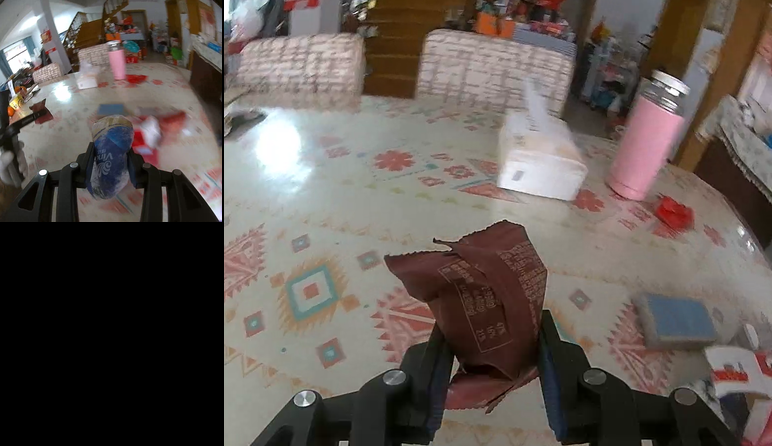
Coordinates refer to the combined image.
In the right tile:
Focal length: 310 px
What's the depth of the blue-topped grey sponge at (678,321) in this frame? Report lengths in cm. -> ~22.9 centimetres
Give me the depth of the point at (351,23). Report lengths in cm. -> ~244.0 centimetres
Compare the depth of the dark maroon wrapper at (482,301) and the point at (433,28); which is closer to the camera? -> the dark maroon wrapper at (482,301)
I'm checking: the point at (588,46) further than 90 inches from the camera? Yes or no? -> yes
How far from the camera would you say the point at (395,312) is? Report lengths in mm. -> ~208 millimetres
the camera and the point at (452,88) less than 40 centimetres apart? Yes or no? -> no
